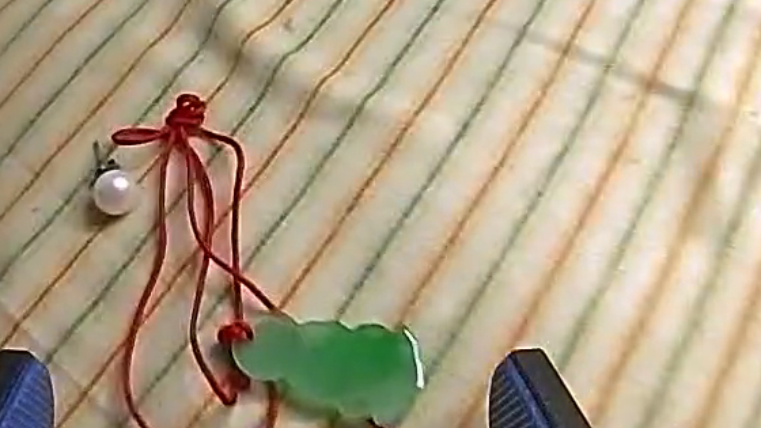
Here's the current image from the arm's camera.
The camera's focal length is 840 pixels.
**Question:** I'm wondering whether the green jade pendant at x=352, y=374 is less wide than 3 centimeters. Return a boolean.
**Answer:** True

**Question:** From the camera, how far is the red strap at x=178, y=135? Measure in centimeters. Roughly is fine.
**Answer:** Approx. 16 centimeters

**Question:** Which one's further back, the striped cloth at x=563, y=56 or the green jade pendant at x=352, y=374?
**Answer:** The striped cloth

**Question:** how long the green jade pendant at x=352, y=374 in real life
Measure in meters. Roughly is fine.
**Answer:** Approx. 0.03 meters

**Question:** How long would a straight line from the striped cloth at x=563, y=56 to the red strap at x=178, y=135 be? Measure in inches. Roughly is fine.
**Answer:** Approx. 3 inches

